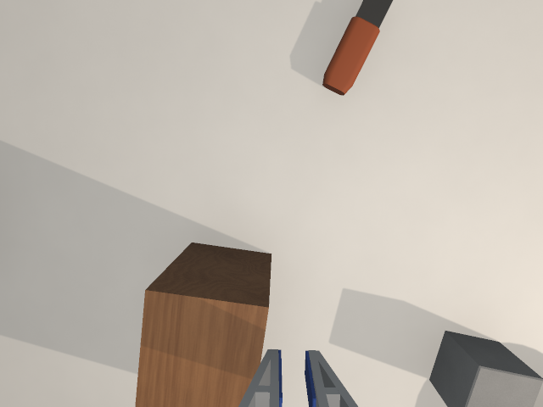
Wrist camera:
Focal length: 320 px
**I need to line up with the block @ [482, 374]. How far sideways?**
Approximately 112 mm to the right.

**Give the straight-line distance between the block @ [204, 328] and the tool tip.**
Estimated at 46 mm.

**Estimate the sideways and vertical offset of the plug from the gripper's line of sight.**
37 mm to the right and 160 mm up.

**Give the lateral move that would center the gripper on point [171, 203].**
Close to 78 mm to the left.

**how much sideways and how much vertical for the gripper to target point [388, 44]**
The move is 61 mm to the right and 164 mm up.

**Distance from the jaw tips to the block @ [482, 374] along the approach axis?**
Something like 32 mm.

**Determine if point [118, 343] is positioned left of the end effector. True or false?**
true

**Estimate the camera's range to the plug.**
Maybe 184 mm.

